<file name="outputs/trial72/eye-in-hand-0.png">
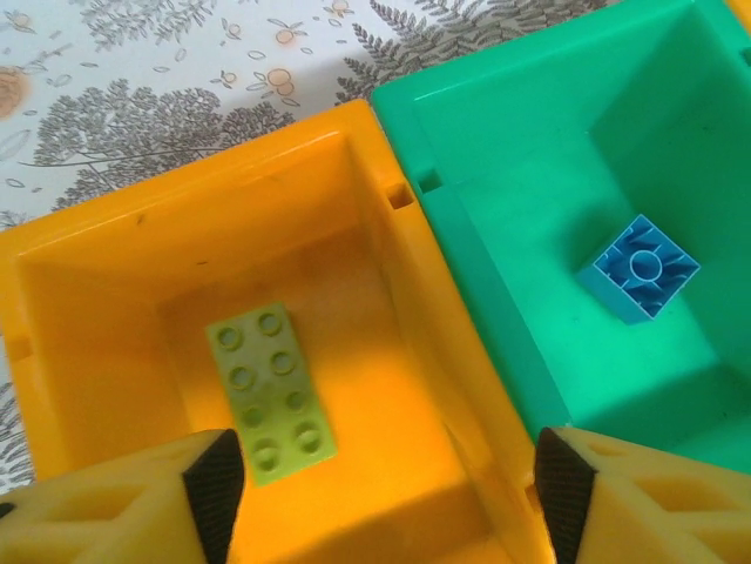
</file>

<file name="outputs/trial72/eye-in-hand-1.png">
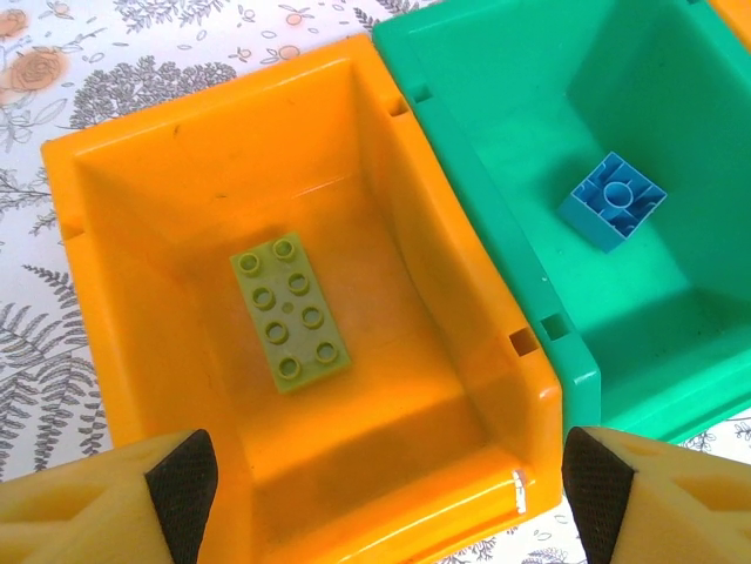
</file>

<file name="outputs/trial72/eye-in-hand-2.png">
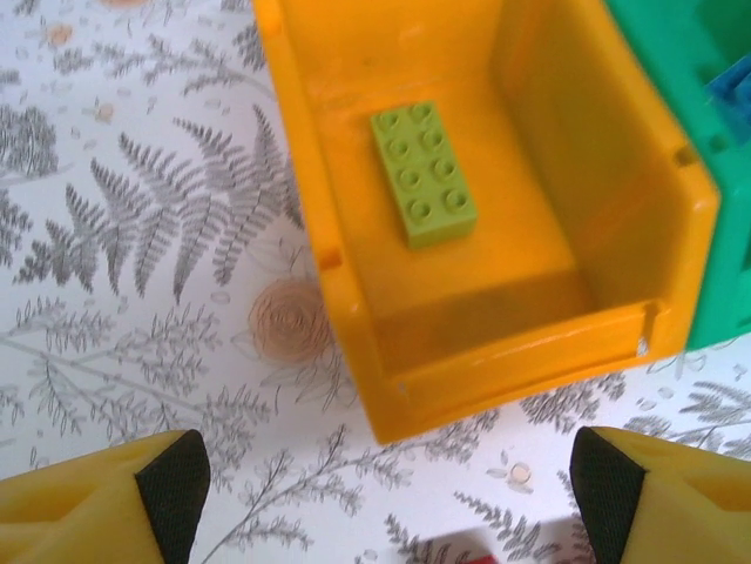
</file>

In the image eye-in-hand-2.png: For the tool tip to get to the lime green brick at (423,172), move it 17 mm right, 27 mm up and 136 mm forward.
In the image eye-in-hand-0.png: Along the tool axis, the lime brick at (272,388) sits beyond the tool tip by 69 mm.
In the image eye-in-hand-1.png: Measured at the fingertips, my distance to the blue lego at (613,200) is 174 mm.
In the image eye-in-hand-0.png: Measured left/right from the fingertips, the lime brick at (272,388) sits 43 mm left.
